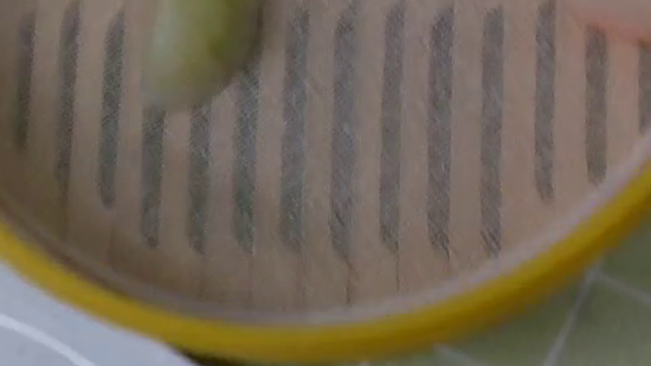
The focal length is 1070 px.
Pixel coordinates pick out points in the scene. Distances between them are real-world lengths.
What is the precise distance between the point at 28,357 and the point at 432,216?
0.131m

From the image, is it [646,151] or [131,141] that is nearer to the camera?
[646,151]

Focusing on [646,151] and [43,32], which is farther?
[43,32]

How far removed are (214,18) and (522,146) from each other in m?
0.096

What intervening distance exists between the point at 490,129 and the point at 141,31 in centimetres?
10.6

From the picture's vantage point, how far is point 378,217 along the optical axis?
0.301 m

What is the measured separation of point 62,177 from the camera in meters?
0.310

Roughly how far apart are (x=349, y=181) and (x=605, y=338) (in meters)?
0.089

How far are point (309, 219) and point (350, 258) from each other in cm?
1.6

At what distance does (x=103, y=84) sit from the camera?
0.317 m

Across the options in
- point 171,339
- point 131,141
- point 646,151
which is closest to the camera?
point 171,339

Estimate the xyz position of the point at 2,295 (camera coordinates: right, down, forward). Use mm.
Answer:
(-99, 34, 321)

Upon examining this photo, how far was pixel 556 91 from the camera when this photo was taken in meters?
0.303

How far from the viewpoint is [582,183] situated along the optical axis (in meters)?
0.291

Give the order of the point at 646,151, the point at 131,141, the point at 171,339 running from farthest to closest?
the point at 131,141 > the point at 646,151 > the point at 171,339

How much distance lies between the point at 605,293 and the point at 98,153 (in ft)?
0.507

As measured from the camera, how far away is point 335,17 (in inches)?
12.41

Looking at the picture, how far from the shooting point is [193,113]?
1.029 ft

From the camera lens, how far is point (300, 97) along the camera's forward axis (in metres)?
0.312

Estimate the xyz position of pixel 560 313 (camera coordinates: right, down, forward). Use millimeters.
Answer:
(69, 39, 321)

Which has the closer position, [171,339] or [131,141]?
[171,339]

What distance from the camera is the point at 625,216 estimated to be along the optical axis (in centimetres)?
25.8

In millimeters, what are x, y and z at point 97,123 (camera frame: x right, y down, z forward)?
(-67, -18, 314)
